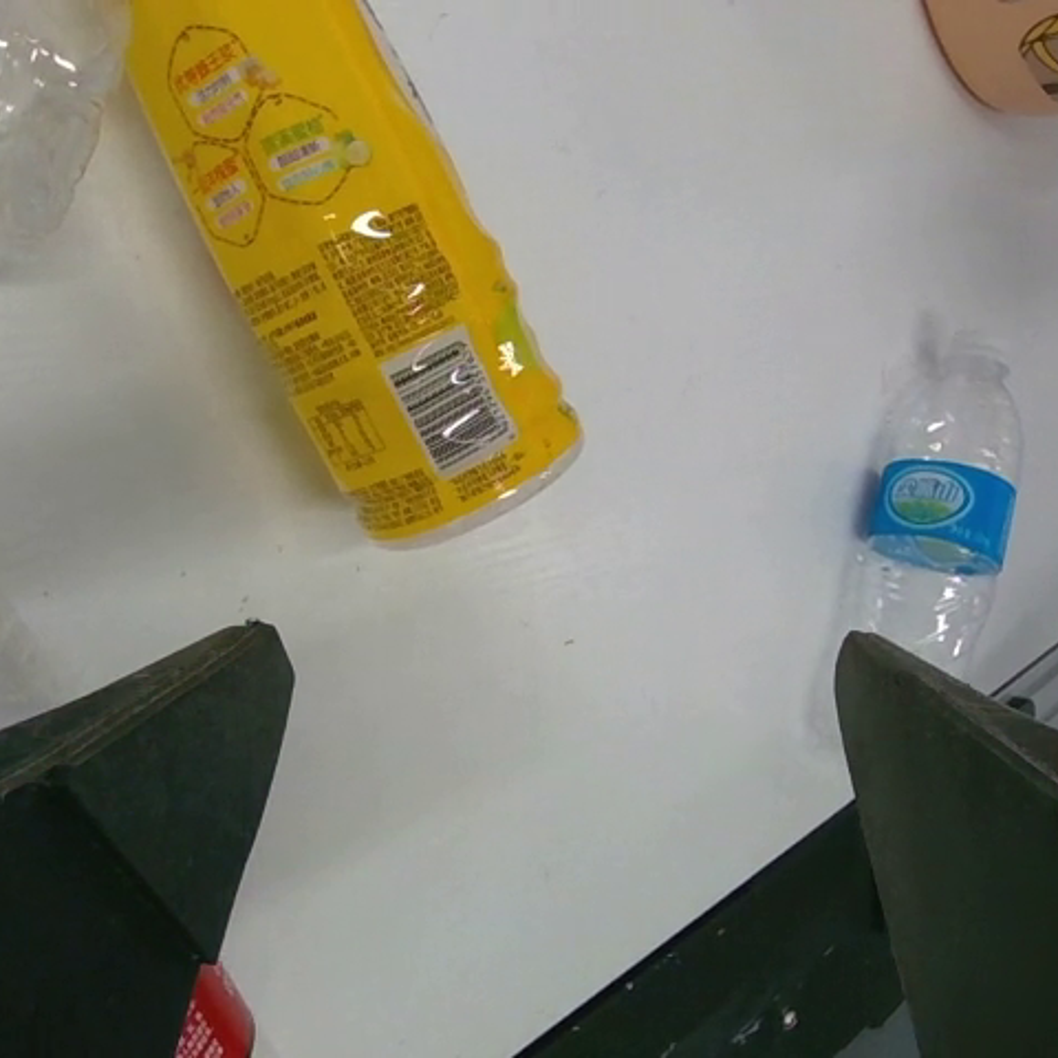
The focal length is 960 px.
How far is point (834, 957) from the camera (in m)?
0.492
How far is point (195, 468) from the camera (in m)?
0.257
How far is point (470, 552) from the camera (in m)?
0.321
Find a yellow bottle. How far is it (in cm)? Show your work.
Position in the image: (358, 254)
Opposite edges: (238, 298), (456, 182)
Size in the image = sqrt((456 - 238)^2 + (298 - 182)^2) = 247 px
Actual size ≈ 5.9 cm
Depth = focal length * actual size / size in the image = 960 * 5.9 / 247 = 22.9 cm
